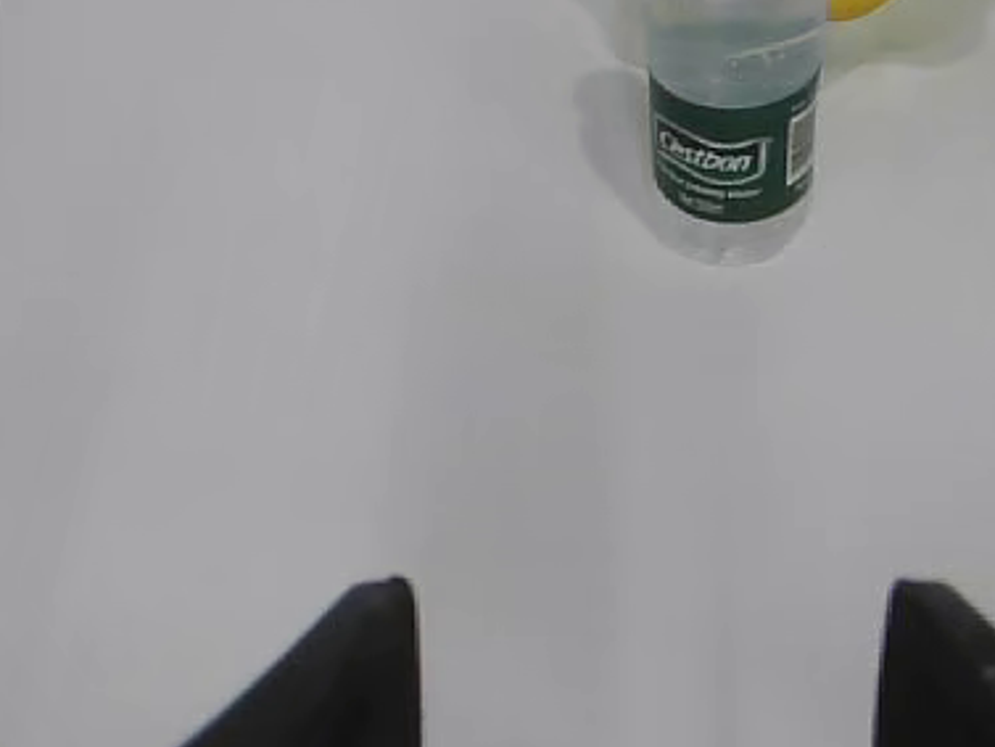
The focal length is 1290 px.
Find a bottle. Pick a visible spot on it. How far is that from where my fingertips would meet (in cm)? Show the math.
Where the fingertips would meet: pixel (639, 668), depth ≈ 12.0 cm
Bottle: pixel (735, 25), depth ≈ 40.2 cm
Forward = object depth - fingertip depth = 40.2 - 12.0 = 28.2 cm
Right of the fingertips ≈ 3.5 cm
Down from the fingertips ≈ -12.5 cm
Total distance = √(forward² + right² + down²) = √(28.2² + 3.5² + (-12.5)²) = 31.0 cm
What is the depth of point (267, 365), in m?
0.456
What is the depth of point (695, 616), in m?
0.383
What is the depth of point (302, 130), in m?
0.538
